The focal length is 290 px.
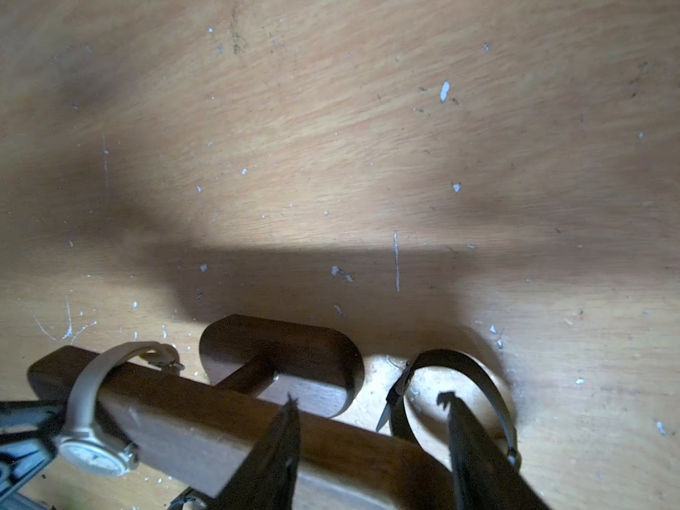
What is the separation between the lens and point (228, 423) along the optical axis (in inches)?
4.57

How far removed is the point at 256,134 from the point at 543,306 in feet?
0.632

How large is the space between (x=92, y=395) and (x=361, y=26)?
0.216m

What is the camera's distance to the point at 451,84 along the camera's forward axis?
0.135m

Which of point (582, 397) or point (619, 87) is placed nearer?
point (619, 87)

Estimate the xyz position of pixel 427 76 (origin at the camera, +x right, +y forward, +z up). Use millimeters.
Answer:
(45, 140, 84)

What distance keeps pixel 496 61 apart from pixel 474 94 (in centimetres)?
1.5

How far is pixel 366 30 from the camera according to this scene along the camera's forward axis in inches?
5.96

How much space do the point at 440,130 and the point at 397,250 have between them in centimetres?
6.3

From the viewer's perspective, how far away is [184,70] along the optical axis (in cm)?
21.7

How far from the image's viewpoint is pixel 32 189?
0.342 metres

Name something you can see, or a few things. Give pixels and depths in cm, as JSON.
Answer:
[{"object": "cream watch", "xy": [94, 457], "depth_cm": 14.7}]

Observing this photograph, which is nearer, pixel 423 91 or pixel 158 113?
pixel 423 91

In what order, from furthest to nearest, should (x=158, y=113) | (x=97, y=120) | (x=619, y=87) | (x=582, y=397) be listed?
(x=97, y=120)
(x=158, y=113)
(x=582, y=397)
(x=619, y=87)

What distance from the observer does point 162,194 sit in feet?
0.807

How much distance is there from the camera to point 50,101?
0.302m

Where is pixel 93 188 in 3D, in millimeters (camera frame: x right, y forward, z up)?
(-228, 290, 58)

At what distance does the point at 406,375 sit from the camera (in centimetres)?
14.6
